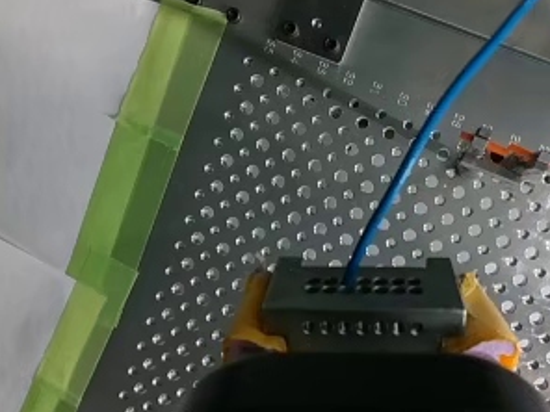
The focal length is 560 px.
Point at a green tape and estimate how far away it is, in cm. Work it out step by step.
Location: (168, 82)
Edge pixels: (90, 205), (151, 227)
Apparent size = √((151 − 90)² + (227 − 205)²) = 65 px
True size ≈ 4.8 cm
Distance = focal length × true size / apparent size = 560 × 4.8 / 65 = 41.4 cm
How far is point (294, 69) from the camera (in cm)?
38.8
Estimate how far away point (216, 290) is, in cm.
40.3
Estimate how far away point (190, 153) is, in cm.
39.9
